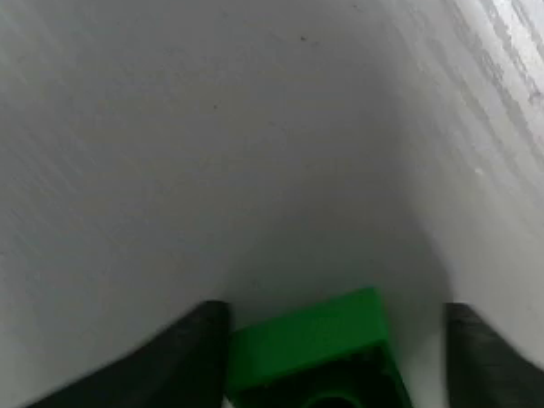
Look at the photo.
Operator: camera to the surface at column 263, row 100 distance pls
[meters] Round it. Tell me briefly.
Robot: 0.13 metres from the camera.
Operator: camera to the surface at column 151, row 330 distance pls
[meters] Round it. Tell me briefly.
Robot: 0.15 metres from the camera.
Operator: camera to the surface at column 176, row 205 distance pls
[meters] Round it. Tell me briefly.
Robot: 0.14 metres from the camera.
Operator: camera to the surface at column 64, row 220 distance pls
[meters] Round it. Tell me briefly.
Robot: 0.14 metres from the camera.
